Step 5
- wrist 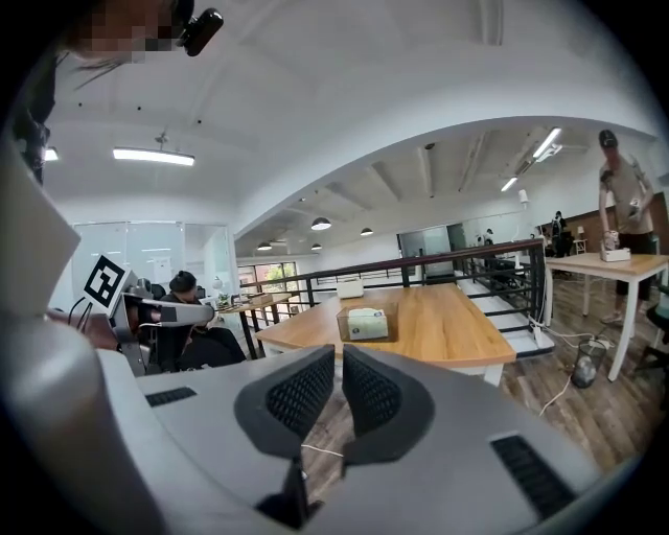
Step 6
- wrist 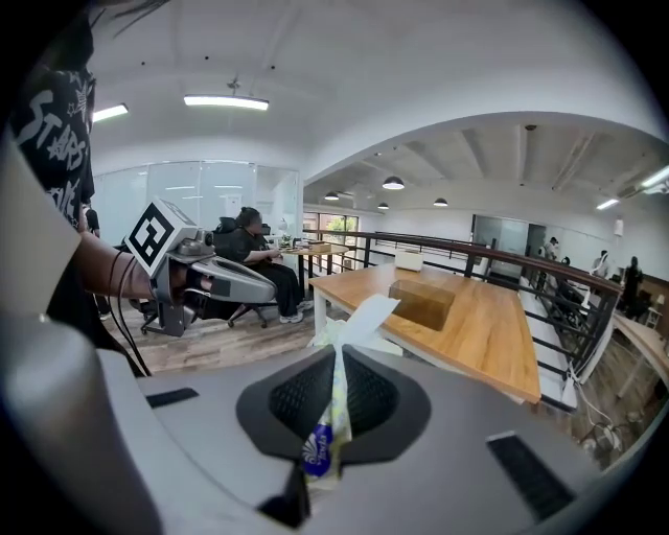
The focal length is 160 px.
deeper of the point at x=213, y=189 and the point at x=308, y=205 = the point at x=308, y=205
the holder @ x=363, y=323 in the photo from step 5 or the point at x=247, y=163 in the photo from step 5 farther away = the point at x=247, y=163 in the photo from step 5
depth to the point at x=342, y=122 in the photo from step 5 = 1.62 m
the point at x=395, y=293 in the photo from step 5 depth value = 1.20 m
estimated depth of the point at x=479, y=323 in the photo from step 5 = 0.44 m
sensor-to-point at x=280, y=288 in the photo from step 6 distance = 1.71 m
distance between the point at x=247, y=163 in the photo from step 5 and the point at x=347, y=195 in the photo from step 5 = 3.49 m
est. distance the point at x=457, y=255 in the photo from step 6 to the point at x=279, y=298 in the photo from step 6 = 7.03 m
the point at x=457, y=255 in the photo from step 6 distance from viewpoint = 5.72 m
